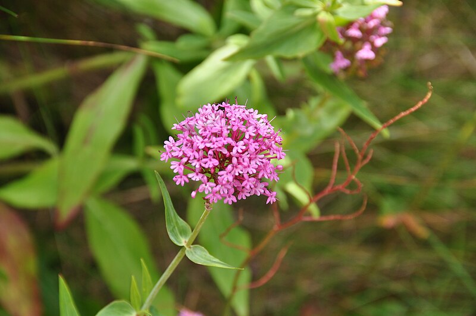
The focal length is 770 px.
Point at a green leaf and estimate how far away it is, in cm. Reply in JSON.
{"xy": [96, 135], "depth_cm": 41.8}
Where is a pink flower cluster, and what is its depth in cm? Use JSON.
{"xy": [226, 152], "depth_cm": 26.0}
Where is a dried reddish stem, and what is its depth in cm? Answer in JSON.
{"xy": [329, 191], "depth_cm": 33.5}
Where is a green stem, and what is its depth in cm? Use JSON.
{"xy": [177, 259], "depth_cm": 27.3}
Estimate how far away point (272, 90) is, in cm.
53.2
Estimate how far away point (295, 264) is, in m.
0.561
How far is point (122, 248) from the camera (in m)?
0.440
